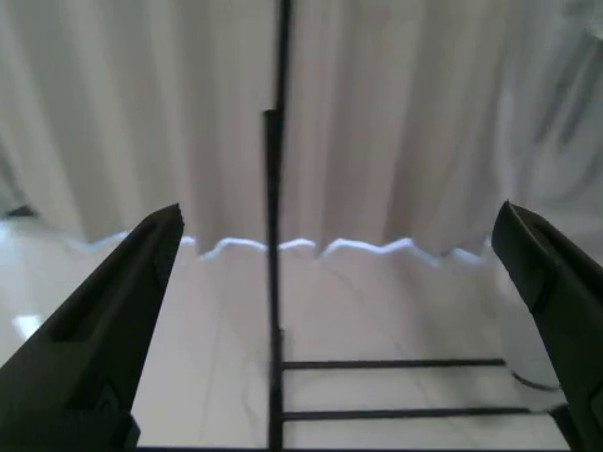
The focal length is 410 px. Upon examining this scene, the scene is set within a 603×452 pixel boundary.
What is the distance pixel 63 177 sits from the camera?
4.230ft

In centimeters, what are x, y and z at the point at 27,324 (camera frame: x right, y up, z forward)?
(-79.8, -28.7, 118.0)

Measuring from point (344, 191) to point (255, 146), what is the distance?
33.9 centimetres

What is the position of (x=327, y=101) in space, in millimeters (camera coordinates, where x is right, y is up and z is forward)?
(75, 365, 1191)

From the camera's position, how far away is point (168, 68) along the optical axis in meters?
1.118

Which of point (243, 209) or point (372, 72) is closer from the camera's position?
point (372, 72)

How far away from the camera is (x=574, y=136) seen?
0.582 meters

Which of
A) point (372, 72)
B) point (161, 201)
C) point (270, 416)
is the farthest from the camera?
point (161, 201)

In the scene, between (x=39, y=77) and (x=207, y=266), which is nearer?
(x=39, y=77)

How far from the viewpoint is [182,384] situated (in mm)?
1064

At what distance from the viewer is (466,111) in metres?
1.198

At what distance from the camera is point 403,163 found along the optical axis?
4.313ft

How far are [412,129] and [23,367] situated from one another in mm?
1245

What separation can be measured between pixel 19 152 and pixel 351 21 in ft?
3.624

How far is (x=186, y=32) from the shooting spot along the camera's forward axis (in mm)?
1082

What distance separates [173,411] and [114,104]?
2.802ft

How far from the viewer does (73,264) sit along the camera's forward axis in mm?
1379

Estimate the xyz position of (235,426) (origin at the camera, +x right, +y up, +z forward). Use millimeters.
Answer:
(-160, -487, 986)

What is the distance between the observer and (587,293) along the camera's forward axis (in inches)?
5.50

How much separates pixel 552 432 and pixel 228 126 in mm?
1220

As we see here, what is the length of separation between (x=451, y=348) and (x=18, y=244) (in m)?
1.493

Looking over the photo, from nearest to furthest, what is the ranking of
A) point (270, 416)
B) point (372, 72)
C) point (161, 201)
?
point (270, 416) < point (372, 72) < point (161, 201)

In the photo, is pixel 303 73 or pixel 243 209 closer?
pixel 303 73
